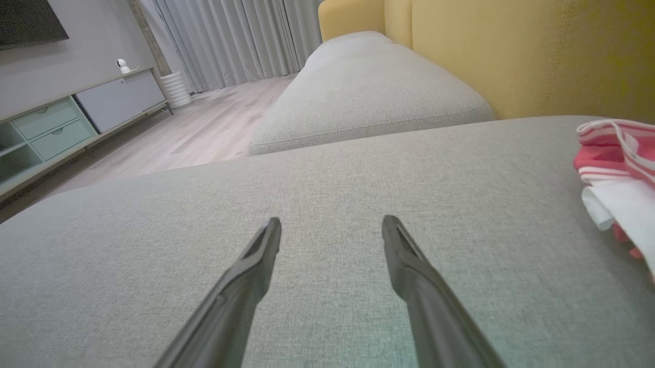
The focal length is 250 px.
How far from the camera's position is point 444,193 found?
22.5 centimetres

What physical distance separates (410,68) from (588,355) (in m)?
0.765

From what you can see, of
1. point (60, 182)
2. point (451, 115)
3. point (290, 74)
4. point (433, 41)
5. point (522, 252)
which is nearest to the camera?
point (522, 252)

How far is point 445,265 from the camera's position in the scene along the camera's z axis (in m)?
0.168

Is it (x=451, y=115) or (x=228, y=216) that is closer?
(x=228, y=216)

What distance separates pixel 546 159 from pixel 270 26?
11.677ft

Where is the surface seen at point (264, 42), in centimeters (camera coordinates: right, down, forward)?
(-79.0, -201.4, 309.8)

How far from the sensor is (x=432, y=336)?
6.3cm

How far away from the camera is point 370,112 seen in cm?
53.5

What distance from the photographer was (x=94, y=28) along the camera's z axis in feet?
7.065

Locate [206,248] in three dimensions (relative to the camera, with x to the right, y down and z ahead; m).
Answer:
(-0.110, 0.040, 0.229)

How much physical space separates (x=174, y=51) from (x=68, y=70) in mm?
1586

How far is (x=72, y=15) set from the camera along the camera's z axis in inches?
77.39

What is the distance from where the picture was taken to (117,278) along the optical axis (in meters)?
0.224

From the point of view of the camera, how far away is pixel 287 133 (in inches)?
22.07

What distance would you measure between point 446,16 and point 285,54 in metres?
2.841

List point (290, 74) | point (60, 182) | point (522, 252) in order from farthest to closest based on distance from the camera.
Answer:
point (290, 74) > point (60, 182) > point (522, 252)

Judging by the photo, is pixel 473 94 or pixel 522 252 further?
pixel 473 94

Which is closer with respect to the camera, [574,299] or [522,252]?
[574,299]

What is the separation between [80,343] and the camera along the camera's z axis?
0.591ft

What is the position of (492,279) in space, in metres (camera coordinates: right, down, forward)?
(0.102, 0.046, 0.155)

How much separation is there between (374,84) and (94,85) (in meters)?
2.331

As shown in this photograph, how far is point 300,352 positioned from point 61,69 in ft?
9.604
